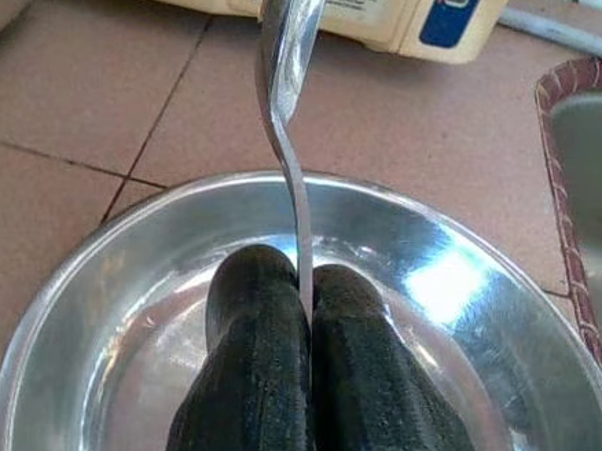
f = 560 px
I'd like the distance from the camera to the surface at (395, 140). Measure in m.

~0.270 metres

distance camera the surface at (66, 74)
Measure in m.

~0.246 metres

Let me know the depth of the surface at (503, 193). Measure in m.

~0.266 metres

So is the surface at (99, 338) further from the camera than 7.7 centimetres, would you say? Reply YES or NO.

YES

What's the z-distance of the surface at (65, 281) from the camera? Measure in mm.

~150 millimetres

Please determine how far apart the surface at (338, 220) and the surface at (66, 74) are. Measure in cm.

~14.5 centimetres

